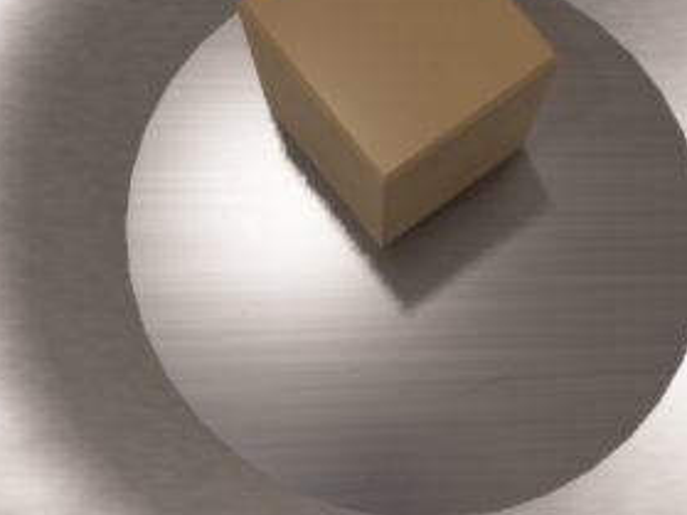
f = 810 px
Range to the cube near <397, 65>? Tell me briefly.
165 millimetres from the camera.
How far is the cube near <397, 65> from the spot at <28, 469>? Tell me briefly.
Estimated: 114 millimetres.
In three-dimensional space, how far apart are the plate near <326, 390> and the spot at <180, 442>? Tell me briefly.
Close to 34 millimetres.
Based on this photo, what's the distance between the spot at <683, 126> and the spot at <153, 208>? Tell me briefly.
Just about 136 millimetres.
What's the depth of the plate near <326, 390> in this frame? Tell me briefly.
Somewhere near 195 millimetres.
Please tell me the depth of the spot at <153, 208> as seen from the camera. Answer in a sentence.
The spot at <153, 208> sits about 208 millimetres away.
